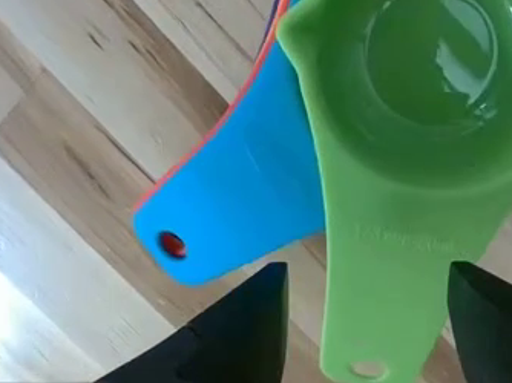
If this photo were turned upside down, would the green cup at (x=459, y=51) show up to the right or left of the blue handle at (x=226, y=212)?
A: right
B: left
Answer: B
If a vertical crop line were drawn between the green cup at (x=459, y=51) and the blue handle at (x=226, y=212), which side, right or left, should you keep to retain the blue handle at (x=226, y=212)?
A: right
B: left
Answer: B
